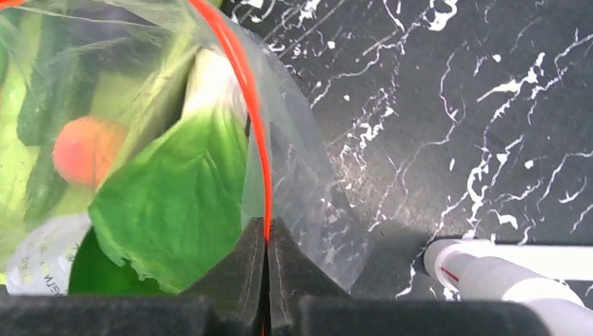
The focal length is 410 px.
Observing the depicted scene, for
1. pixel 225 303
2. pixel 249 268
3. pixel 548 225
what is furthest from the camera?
pixel 548 225

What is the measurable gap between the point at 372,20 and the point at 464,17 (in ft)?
0.25

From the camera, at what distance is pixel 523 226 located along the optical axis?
1.111 feet

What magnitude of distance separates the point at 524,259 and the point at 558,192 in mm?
64

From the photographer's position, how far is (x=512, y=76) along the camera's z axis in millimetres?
347

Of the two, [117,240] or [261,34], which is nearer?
[117,240]

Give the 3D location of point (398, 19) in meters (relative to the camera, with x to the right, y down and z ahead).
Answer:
(0.086, -0.127, 0.358)

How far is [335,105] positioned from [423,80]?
2.97 inches

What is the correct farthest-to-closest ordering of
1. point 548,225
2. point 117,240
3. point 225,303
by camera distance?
1. point 548,225
2. point 117,240
3. point 225,303

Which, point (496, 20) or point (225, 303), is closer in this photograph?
point (225, 303)

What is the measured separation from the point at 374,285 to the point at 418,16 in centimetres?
22.9

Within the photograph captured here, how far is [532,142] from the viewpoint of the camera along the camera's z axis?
1.123 feet

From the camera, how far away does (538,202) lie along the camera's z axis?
1.112 ft

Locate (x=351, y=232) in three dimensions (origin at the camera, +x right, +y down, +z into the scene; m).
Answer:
(0.046, 0.054, 0.349)

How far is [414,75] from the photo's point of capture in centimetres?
35.4

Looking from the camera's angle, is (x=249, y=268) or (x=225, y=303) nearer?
(x=225, y=303)

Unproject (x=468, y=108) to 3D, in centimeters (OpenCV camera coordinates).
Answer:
(14.1, -4.9, 34.8)

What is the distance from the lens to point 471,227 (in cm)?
34.2

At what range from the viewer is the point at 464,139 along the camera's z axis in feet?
1.14

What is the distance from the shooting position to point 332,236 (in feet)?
1.15

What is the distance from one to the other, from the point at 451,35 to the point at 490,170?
0.12 m

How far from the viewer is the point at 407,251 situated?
34.5 centimetres

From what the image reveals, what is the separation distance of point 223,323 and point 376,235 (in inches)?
12.49
